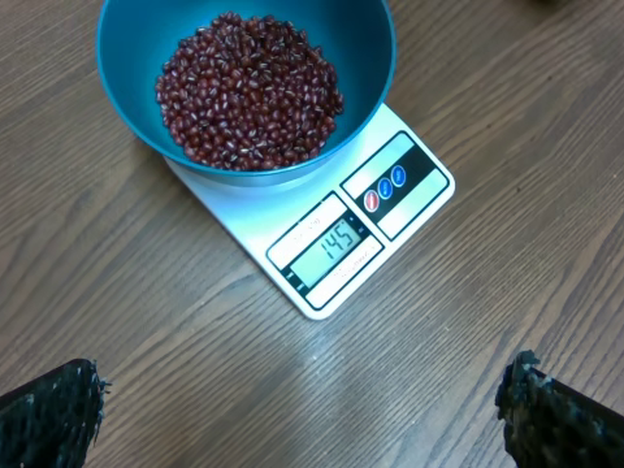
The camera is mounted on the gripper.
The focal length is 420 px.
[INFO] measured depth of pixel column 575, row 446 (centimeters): 7.3
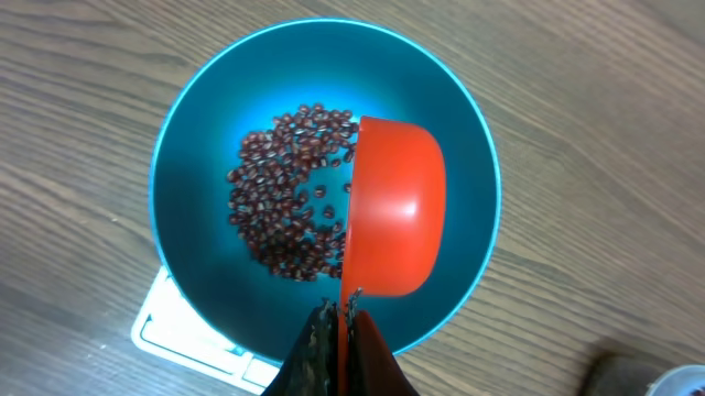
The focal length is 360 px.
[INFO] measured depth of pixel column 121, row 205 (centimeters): 24.7
